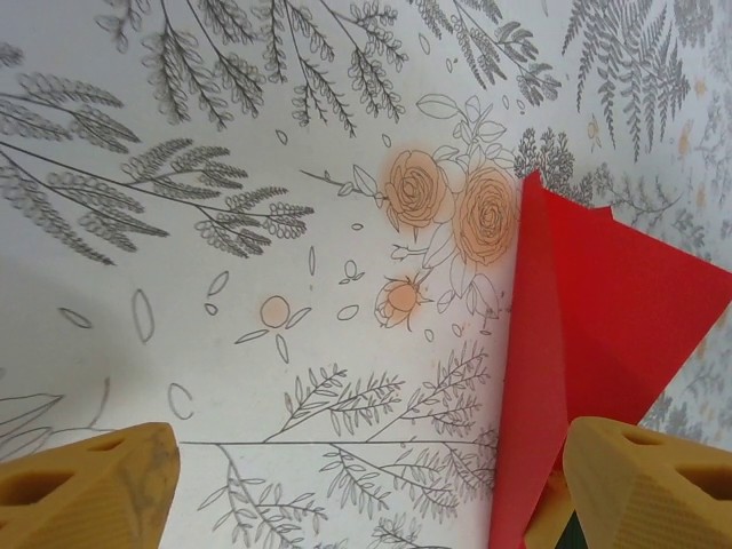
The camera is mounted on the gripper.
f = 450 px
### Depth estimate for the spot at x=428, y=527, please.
184mm

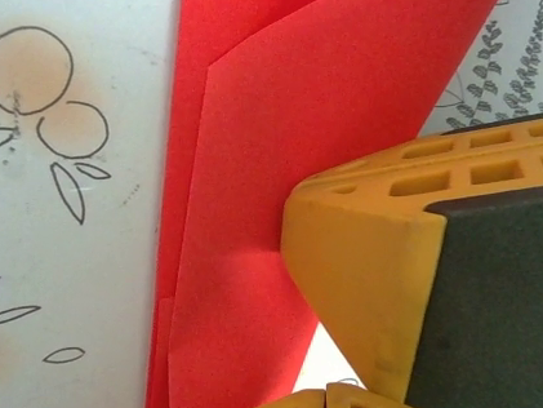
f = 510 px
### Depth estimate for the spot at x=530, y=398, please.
70mm

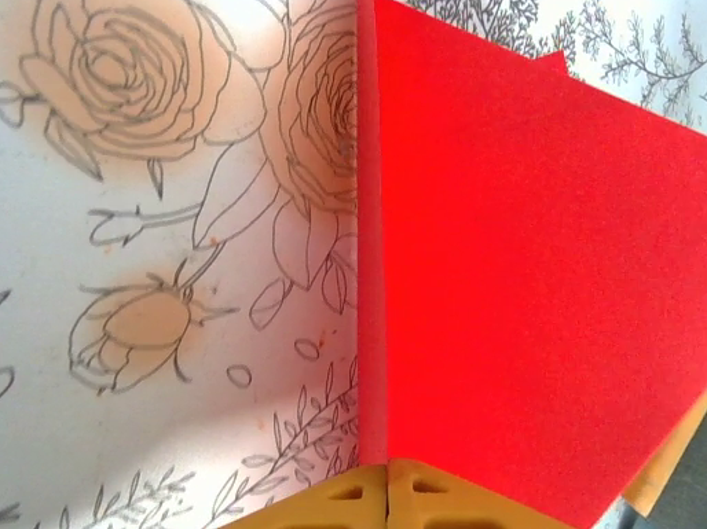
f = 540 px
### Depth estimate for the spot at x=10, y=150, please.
71mm

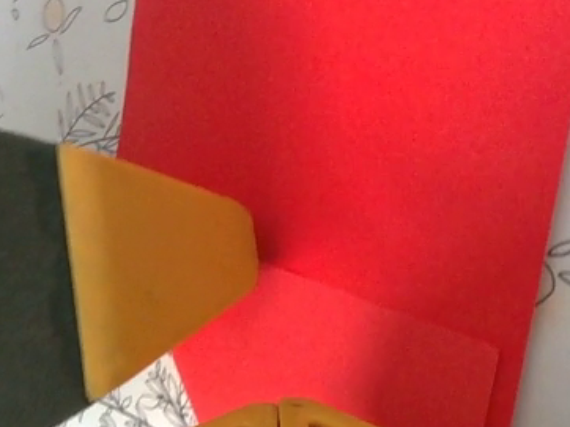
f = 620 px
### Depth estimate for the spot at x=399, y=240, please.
103mm

